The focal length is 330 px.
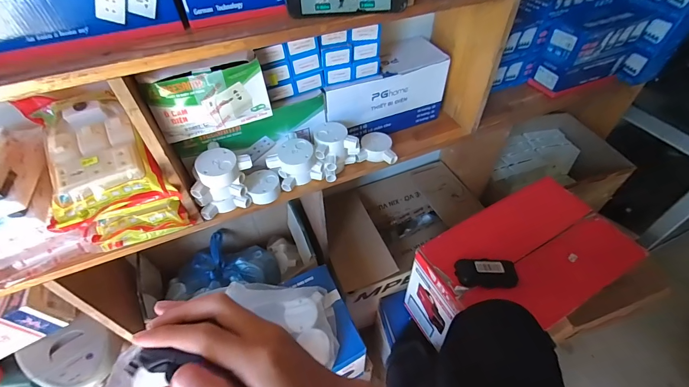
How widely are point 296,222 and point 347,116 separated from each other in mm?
341

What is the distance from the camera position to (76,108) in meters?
0.502

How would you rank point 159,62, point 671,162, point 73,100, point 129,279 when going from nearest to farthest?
point 159,62
point 73,100
point 129,279
point 671,162

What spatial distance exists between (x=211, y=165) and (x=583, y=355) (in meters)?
1.282

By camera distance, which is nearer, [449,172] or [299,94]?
[299,94]

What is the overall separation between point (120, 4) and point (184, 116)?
0.497ft

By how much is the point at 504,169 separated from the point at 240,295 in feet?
3.059

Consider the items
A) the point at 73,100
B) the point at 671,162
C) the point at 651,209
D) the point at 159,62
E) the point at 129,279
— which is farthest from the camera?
the point at 651,209

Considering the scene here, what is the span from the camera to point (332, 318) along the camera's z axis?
658 mm

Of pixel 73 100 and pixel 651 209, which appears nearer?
pixel 73 100

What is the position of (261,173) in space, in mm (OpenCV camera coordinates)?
(-161, -38, 638)

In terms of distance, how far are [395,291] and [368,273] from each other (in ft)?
0.336

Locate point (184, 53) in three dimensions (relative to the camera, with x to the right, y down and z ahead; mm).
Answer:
(-198, -174, 406)

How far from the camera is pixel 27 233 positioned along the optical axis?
0.506 meters

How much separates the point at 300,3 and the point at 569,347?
1.301 metres

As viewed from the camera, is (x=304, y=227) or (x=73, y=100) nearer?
(x=73, y=100)

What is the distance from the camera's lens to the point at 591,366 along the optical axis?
1.052 meters

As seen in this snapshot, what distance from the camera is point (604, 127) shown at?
1.095 m

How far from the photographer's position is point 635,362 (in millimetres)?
1007

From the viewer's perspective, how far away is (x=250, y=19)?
457mm

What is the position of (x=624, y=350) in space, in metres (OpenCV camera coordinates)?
(0.879, 0.495, 1.027)

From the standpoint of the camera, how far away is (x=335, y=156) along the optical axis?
63.0 centimetres

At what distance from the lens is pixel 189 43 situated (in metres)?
0.454
